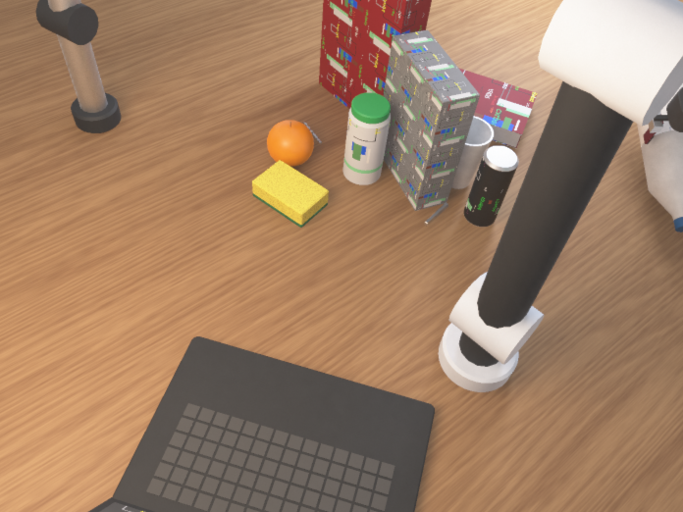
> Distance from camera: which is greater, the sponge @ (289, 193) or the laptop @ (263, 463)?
the sponge
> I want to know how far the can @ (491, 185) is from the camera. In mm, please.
912 mm
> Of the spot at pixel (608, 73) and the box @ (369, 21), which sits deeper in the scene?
the box @ (369, 21)
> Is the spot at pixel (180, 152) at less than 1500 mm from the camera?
yes
